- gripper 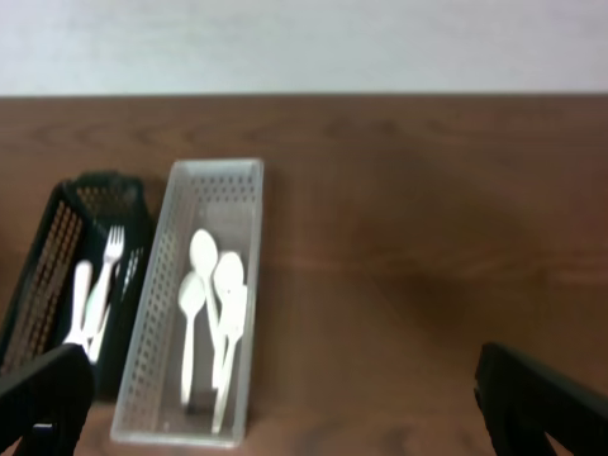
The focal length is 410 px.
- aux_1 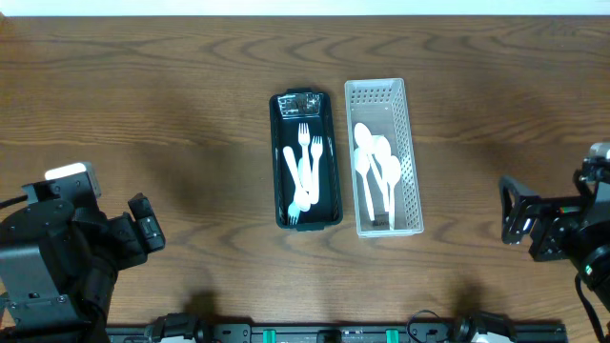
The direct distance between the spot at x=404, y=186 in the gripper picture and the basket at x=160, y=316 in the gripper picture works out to 388 mm.
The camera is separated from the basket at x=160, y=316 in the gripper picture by 488 mm.
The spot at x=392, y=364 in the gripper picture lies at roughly 487 mm from the camera.
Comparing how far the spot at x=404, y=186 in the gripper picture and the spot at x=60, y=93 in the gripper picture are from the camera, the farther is the spot at x=60, y=93 in the gripper picture.
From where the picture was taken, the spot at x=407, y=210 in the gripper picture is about 600 mm away.
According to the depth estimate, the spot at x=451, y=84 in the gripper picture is 717 mm from the camera.
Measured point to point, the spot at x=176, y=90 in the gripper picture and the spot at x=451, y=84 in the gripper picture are 493 mm apart.
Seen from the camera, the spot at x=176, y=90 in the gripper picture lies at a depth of 756 mm.
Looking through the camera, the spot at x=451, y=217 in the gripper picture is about 592 mm away.
